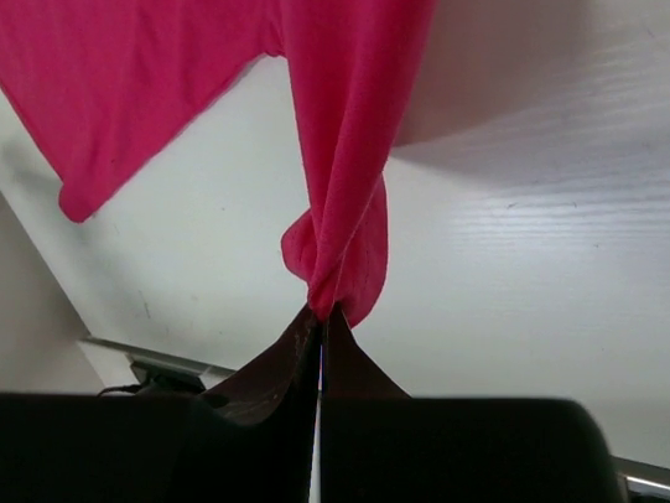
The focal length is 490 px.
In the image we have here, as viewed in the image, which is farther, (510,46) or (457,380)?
(457,380)

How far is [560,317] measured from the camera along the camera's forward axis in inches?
8.86

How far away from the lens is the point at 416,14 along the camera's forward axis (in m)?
0.18

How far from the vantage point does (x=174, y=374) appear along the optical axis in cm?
58.8

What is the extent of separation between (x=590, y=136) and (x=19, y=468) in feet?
0.64

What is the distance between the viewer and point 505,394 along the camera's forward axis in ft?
0.89

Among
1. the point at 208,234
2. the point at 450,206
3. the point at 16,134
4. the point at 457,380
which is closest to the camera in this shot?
the point at 450,206

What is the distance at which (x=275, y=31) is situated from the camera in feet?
0.78

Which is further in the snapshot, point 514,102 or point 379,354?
point 379,354

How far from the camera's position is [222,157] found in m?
0.33

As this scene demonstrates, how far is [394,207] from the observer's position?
0.26 metres

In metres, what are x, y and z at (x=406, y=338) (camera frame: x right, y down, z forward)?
(0.044, 0.054, 0.301)

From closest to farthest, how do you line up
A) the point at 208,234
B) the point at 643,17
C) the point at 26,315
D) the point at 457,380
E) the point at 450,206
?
the point at 643,17 < the point at 450,206 < the point at 457,380 < the point at 208,234 < the point at 26,315

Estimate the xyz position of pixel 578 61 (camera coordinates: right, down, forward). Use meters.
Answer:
(0.086, -0.067, 0.168)

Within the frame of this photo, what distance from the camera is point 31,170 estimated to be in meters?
0.57

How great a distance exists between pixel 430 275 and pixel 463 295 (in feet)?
0.07

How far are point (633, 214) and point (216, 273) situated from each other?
0.32 metres

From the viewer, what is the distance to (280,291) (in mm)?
363

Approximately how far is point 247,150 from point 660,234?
8.88 inches

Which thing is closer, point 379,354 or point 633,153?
point 633,153

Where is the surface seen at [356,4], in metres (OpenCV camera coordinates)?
(0.008, -0.096, 0.187)

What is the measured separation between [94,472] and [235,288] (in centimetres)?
37.8

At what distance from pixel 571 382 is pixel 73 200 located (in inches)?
19.31
